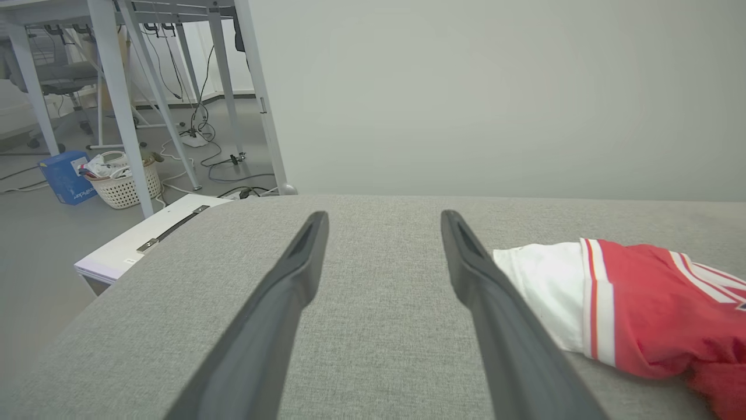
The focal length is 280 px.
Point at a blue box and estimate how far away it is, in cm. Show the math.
Position in the image: (64, 178)
Opposite edges: (60, 153), (80, 203)
Size in pixels = √((80 − 60)² + (203 − 153)²) = 54 px
Physical size ≈ 21.8 cm
Distance from the camera = focal length × physical size / size in pixels = 280 × 21.8 / 54 = 113.0 cm
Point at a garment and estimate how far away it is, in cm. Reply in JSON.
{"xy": [647, 303], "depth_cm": 18.0}
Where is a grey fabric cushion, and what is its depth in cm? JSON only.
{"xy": [373, 327], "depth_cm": 22.2}
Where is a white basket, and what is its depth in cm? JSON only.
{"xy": [125, 183], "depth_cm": 107.9}
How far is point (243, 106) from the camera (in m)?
2.64
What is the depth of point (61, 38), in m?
1.66
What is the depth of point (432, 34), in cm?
48.8
